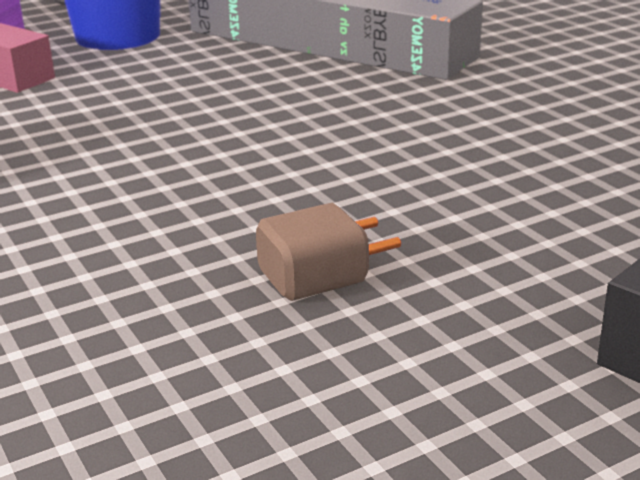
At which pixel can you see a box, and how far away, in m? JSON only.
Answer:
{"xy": [355, 30], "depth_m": 0.604}

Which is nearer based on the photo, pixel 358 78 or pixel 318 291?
pixel 318 291

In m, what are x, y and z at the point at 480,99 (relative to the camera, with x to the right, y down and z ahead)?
(0.088, -0.077, 0.558)

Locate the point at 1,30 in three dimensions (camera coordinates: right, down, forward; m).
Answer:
(-0.188, -0.124, 0.600)

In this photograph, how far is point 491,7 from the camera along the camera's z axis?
70.8cm

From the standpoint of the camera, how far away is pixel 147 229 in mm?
437

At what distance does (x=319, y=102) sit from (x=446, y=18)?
0.284ft

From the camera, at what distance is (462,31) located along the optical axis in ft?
1.92

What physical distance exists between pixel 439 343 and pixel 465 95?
240 mm

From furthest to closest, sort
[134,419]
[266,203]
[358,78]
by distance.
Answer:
[358,78]
[266,203]
[134,419]

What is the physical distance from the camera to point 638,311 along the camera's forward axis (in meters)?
0.32

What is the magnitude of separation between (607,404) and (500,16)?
0.42 m

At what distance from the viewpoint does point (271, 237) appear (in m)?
0.38

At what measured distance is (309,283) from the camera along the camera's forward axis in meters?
0.38

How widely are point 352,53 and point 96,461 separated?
36.3cm

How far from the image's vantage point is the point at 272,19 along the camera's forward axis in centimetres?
63.4

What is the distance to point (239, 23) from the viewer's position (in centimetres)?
64.9
